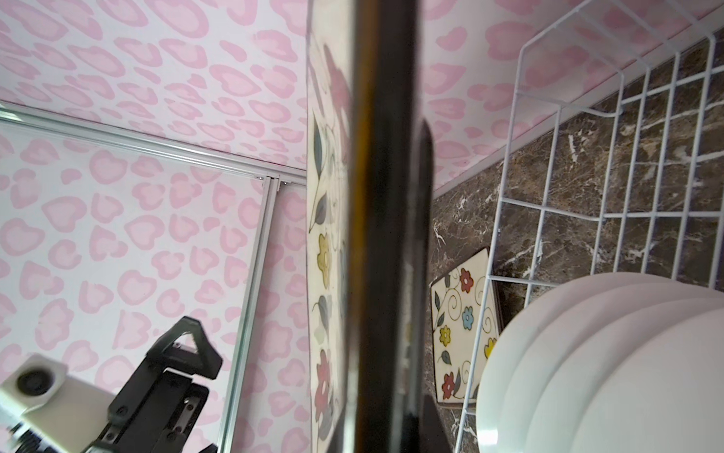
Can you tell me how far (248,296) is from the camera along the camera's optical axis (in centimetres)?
78.0

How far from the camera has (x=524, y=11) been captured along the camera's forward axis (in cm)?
33.2

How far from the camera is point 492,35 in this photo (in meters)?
0.369

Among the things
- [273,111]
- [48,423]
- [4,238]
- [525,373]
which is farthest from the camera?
[4,238]

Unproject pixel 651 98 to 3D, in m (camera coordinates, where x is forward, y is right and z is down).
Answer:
(0.317, 0.298, -0.122)

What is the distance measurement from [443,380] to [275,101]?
0.544 m

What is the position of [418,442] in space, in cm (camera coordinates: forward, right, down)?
(6.9, 1.3, 4.3)

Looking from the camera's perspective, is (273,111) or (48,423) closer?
(48,423)

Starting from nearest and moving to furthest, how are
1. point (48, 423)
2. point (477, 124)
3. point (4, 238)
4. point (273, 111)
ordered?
point (48, 423) → point (477, 124) → point (273, 111) → point (4, 238)

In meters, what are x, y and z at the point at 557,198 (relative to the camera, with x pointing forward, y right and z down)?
(0.418, 0.261, -0.034)

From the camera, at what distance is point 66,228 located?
0.740m

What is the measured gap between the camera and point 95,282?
73.9cm

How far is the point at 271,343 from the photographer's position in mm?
801

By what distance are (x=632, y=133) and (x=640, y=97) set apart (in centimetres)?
3.5

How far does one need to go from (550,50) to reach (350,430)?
44.3 centimetres

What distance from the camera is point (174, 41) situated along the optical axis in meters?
0.482

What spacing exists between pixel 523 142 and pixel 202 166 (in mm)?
706

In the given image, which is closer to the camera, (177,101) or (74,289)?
(177,101)

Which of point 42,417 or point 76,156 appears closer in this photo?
point 42,417

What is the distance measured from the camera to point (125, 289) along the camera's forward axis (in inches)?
29.49

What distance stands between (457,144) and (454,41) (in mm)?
234

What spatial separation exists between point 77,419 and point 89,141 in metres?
0.697

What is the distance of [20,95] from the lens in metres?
0.695
